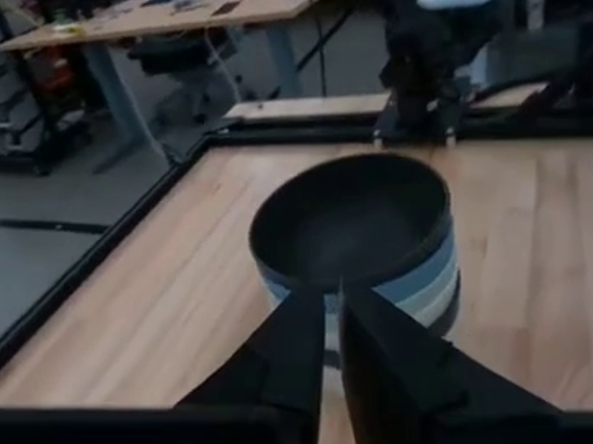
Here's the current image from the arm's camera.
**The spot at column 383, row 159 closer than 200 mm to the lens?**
No.

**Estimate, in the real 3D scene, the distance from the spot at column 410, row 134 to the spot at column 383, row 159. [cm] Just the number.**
38.1

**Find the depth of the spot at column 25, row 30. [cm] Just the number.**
315.3

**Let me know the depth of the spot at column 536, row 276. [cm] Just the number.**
52.5

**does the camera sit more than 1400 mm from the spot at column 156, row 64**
Yes.

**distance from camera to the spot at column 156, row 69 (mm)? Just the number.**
3344

